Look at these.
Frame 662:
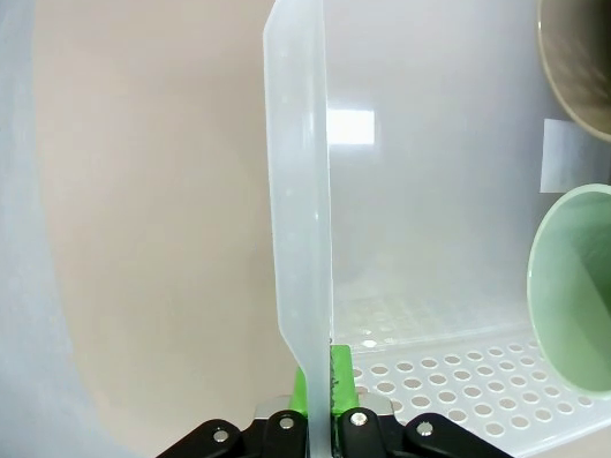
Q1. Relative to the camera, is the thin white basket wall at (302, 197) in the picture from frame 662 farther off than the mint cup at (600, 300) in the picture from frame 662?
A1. No.

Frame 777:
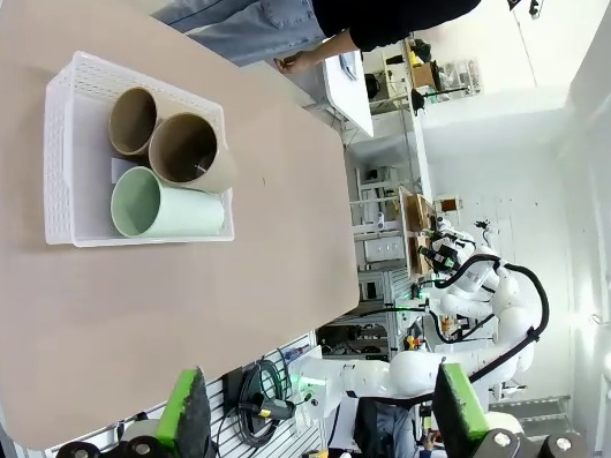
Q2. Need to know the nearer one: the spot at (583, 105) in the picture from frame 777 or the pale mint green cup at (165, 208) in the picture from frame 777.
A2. The pale mint green cup at (165, 208) in the picture from frame 777.

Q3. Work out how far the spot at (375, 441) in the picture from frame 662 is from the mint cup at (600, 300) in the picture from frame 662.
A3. About 0.156 m.

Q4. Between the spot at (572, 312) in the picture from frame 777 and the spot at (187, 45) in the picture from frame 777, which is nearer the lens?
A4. The spot at (187, 45) in the picture from frame 777.

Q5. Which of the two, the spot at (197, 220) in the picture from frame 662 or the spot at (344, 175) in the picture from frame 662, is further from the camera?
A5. The spot at (197, 220) in the picture from frame 662.

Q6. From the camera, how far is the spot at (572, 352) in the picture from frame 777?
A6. About 4.579 m.

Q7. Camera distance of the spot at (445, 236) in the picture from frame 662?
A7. About 0.230 m.

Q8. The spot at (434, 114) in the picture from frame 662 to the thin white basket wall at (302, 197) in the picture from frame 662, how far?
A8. About 0.150 m.

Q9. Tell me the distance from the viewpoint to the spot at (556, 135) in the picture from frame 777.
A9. About 4.383 m.

